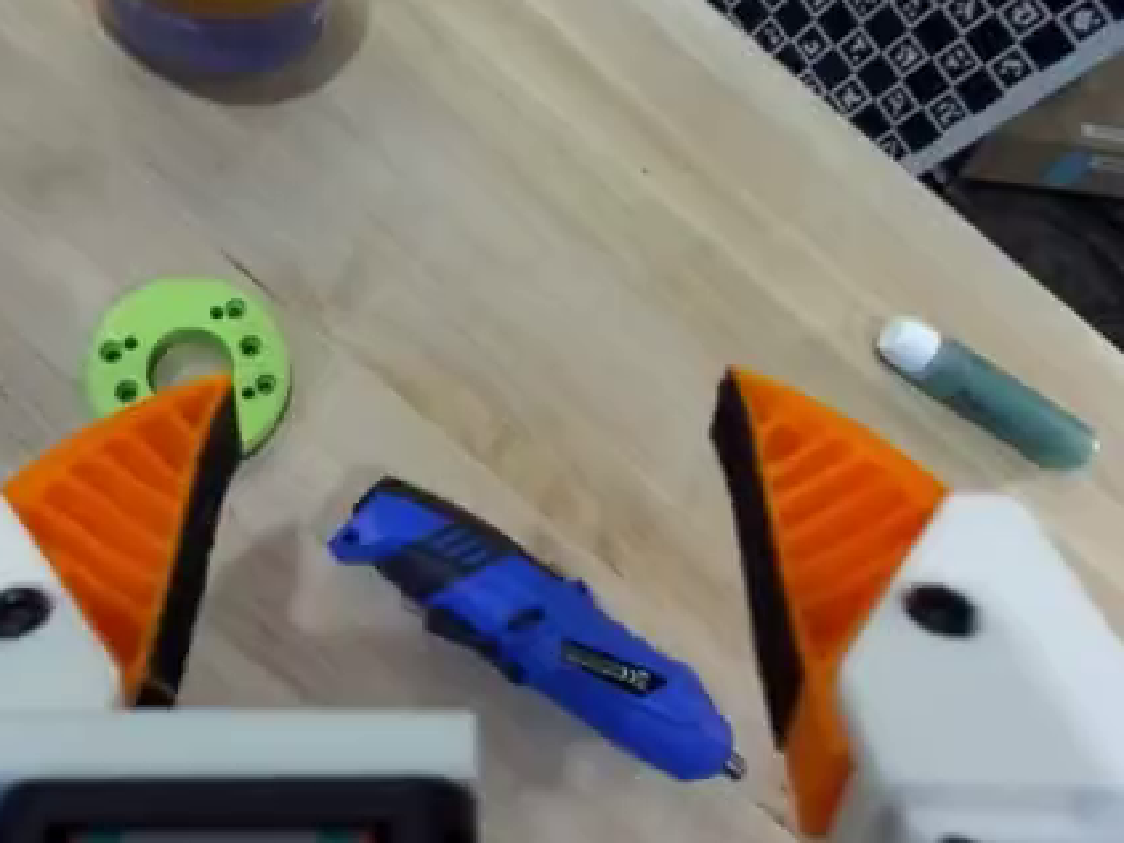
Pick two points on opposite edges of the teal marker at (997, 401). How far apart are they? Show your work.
True size ~ 13.7 cm
Edge pixels: (880, 328), (1087, 458)
Size in the image = sqrt((1087 - 880)**2 + (458 - 328)**2) = 244 px
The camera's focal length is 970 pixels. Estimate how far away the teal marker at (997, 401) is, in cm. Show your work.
Distance from the camera = focal length * true size / size in the image = 970 * 13.7 / 244 = 54.5 cm
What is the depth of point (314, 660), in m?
0.438
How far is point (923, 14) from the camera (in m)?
1.448
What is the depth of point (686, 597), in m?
0.491
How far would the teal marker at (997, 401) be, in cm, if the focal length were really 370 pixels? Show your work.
Distance from the camera = focal length * true size / size in the image = 370 * 13.7 / 244 = 20.8 cm
